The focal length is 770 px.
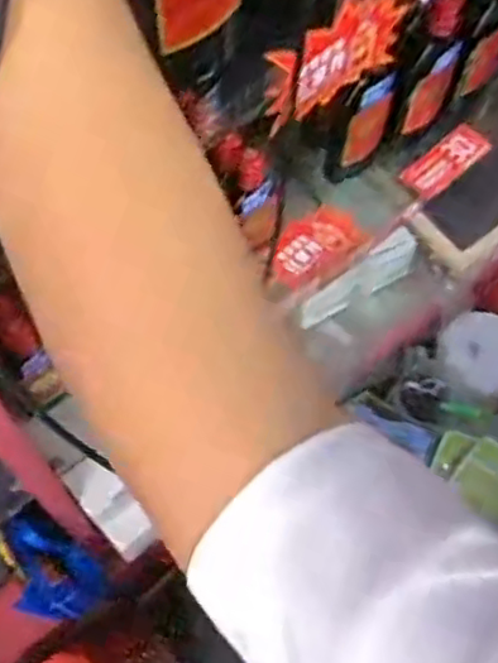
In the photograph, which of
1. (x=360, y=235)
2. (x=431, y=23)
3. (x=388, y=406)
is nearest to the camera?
(x=431, y=23)

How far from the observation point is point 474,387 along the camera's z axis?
1417 mm

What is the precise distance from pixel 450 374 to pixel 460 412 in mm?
71

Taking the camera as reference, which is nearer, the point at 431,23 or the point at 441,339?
the point at 431,23

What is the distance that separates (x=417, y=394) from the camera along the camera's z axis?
4.575ft

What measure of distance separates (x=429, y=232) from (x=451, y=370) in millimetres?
500

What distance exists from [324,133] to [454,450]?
0.552 metres

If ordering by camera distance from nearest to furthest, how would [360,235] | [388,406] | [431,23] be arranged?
1. [431,23]
2. [360,235]
3. [388,406]

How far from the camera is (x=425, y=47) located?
0.870 metres

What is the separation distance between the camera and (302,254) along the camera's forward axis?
0.916m

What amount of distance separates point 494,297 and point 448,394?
0.658 ft

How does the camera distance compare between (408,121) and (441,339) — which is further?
(441,339)

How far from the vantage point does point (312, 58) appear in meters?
0.563

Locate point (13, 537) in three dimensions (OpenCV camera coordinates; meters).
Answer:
(-0.268, 0.234, 0.853)

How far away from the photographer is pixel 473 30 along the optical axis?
881 millimetres

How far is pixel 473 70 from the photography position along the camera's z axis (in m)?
0.991

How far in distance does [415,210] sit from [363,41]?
1.314ft

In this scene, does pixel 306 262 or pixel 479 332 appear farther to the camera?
pixel 479 332

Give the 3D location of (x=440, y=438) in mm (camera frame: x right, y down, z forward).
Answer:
(309, 174, 1245)

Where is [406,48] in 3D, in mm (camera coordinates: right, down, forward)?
(170, -306, 867)

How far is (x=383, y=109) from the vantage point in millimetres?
877

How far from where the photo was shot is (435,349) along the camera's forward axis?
1.422 m

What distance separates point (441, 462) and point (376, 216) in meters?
0.443
